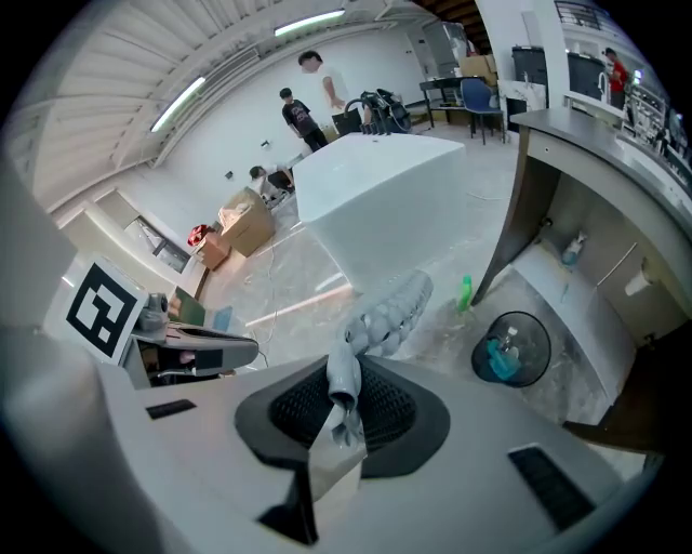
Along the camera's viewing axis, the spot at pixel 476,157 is 122.5 centimeters out.
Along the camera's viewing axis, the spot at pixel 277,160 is 317.8 centimeters out.
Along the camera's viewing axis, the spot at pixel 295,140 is 295.4 centimeters out.
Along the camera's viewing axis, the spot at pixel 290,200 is 261.7 centimeters out.
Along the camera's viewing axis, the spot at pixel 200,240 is 219.1 centimeters out.
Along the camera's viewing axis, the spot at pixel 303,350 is 95.0 centimeters out.
